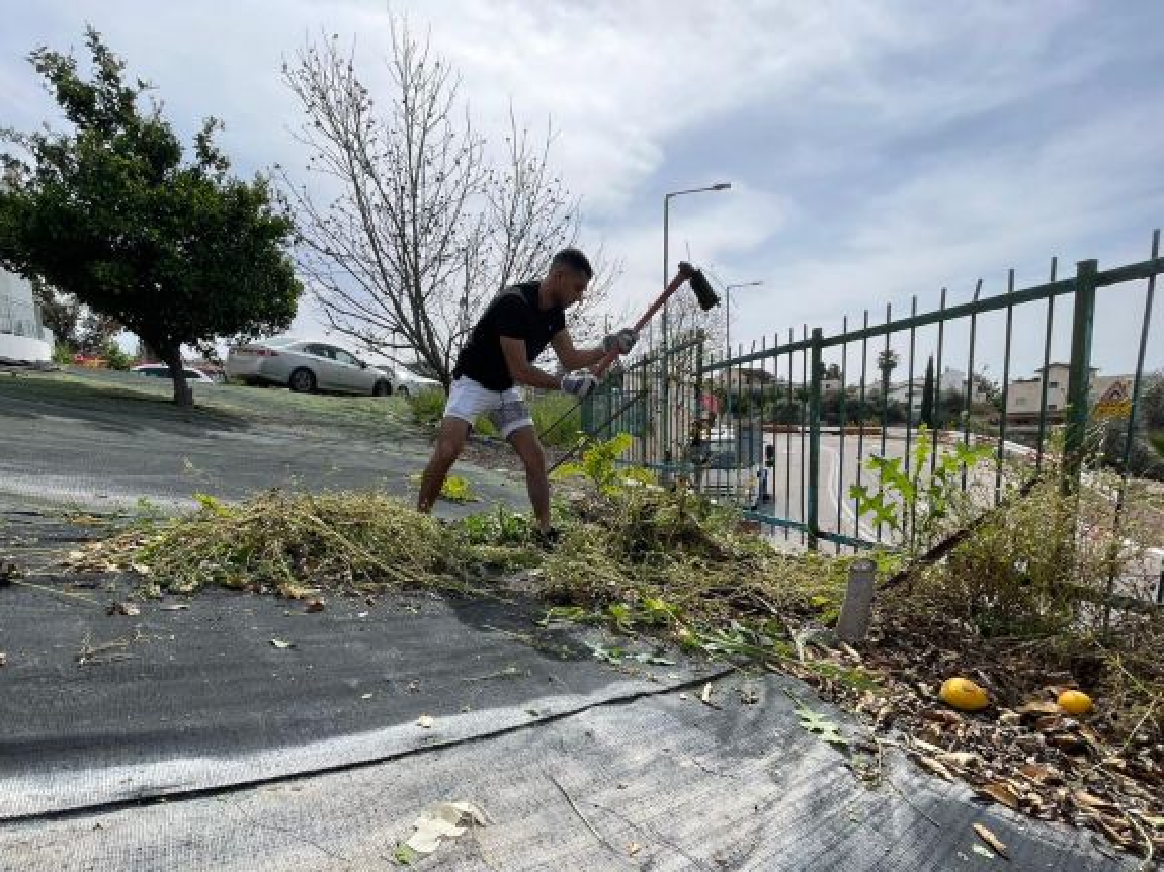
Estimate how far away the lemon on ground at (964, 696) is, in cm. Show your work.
Edge pixels: (940, 687), (989, 705)
Real span ≈ 16.3 cm
Span in the image = √((989 − 940)² + (705 − 687)²) = 52 px
Focal length ≈ 710 px
Distance from the camera = focal length × real span / span in the image = 710 × 16.3 / 52 = 222.6 cm
